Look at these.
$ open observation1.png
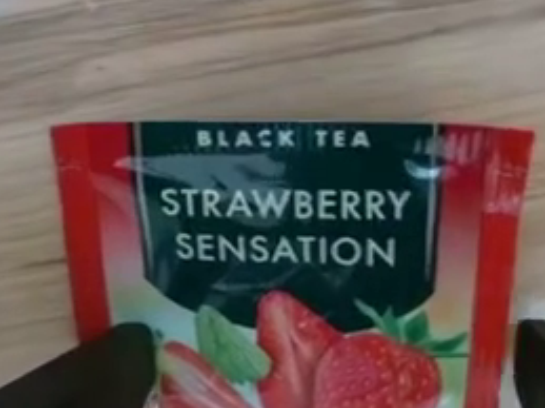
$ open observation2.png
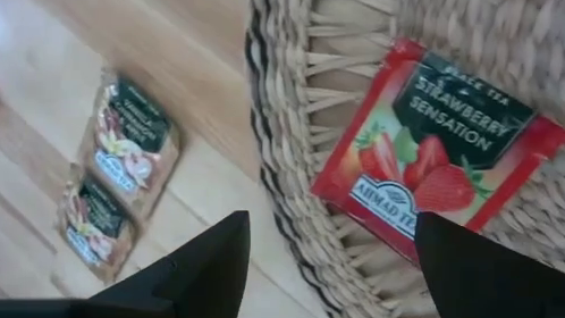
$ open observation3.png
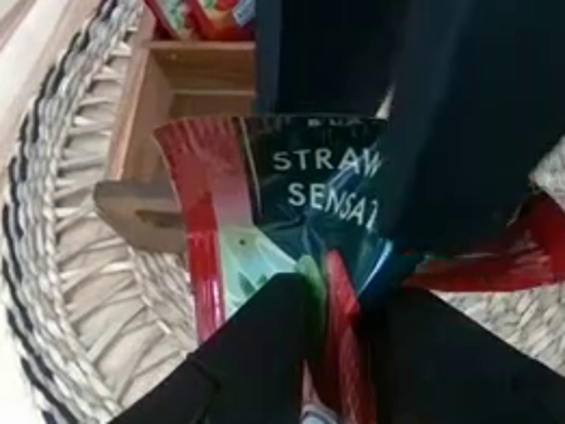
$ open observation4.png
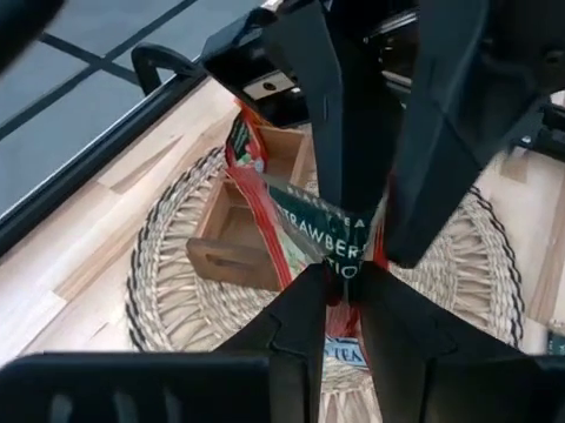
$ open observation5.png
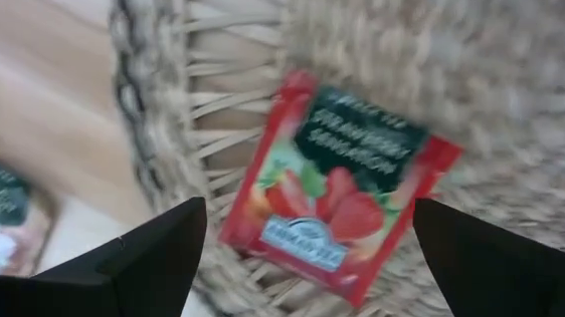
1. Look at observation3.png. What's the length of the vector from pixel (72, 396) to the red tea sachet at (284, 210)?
24.3 cm
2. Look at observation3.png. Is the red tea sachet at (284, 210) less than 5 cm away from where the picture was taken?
no
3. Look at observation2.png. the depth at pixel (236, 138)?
19.1 cm
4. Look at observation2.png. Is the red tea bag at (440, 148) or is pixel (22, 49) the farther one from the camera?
pixel (22, 49)
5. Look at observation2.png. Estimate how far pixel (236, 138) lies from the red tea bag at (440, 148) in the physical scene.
10.0 cm
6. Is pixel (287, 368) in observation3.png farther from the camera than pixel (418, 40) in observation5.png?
no
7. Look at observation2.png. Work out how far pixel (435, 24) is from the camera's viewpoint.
13.0 cm
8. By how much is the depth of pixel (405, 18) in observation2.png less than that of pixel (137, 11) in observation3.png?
25.0 cm
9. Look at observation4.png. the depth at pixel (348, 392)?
30.2 cm
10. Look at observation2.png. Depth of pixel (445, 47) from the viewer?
13.0 cm
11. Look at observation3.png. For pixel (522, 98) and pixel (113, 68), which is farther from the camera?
pixel (113, 68)
